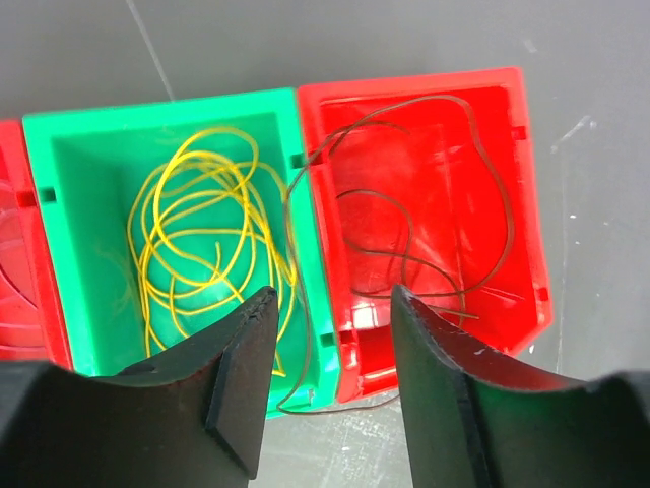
The arm's lateral step to align the jaws with the green plastic bin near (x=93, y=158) is 129 millimetres to the left.
Projected onto the approach axis, the distance from the fingertips to the green plastic bin comes to 89 millimetres.
